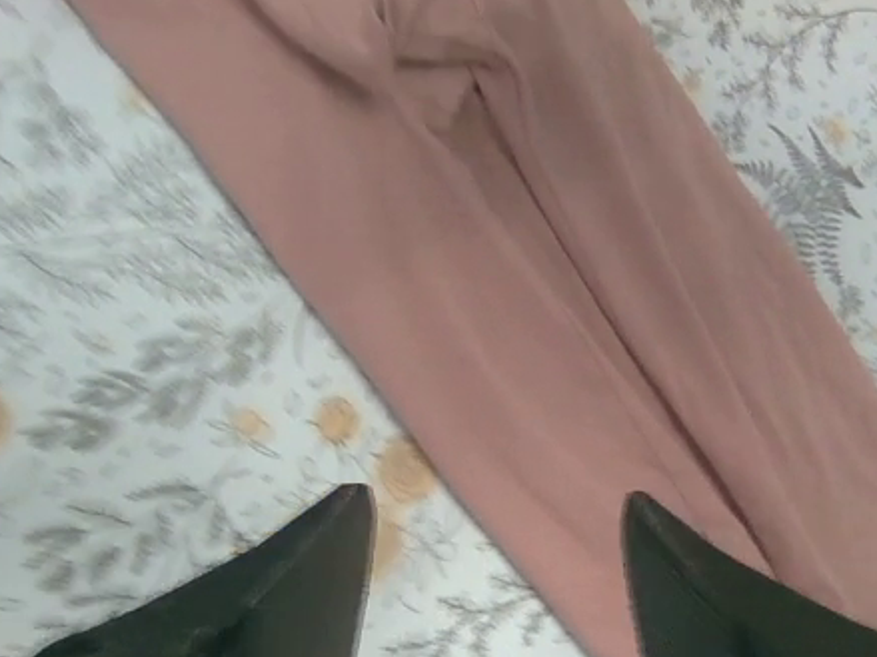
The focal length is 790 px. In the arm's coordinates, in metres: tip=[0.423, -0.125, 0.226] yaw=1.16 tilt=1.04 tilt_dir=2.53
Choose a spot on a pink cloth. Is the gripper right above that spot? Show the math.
Pink cloth: at (436, 108)
Where the gripper would land: (337, 508)
Error right in the image ~ 0.039 m
Error up in the image ~ 0.191 m
Image right, in the arm's axes = (cos(yaw), sin(yaw)) = (cos(1.16), sin(1.16)) = (0.399, 0.917)
Image up, in the arm's axes = (-sin(yaw), cos(yaw)) = (-0.917, 0.399)
Move = error right * image right + error up * image up = 0.039 * (0.399, 0.917) + 0.191 * (-0.917, 0.399) = (-0.160, 0.112) m
New position = tip + move = (0.423, -0.125) + (-0.160, 0.112) = (0.263, -0.013) m
Distance to move = sqrt((-0.160)**2 + 0.112**2) = 0.195 m
Lined up (within 0.02 m)? 0.195 >= 0.02, so no
